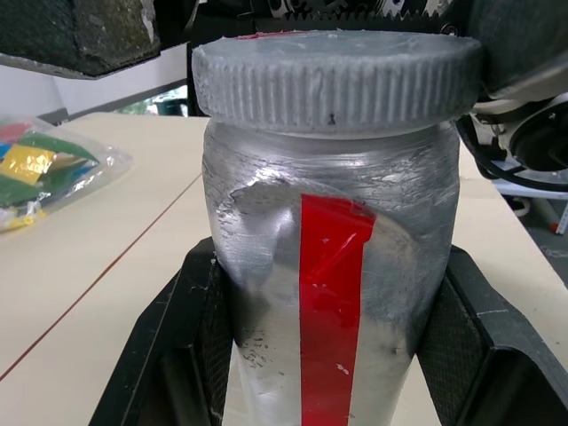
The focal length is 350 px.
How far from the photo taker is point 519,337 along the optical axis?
5.7 centimetres

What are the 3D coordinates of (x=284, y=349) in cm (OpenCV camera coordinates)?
(0.0, 2.9, 7.2)

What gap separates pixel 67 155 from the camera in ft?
1.336

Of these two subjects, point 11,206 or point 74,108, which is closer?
point 11,206

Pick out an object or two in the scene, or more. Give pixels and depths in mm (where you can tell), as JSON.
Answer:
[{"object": "ribbed grey lid", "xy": [333, 80]}, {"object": "grey jar", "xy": [267, 294], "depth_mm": 67}]

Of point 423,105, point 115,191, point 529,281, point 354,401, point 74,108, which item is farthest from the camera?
point 74,108

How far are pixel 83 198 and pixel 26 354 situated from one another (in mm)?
227

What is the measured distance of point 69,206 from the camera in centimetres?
39.9

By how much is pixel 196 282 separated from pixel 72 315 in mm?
249

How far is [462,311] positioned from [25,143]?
466 millimetres

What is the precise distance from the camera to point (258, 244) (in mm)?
63

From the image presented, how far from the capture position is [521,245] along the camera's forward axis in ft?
1.035

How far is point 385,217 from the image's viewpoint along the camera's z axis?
5.8 cm

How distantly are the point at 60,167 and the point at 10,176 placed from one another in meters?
0.050

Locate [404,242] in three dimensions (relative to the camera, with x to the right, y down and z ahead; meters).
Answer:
(0.020, 0.005, 0.060)

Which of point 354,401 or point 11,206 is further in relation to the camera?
point 11,206

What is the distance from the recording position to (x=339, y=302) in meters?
0.064

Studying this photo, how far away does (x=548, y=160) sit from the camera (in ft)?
0.701
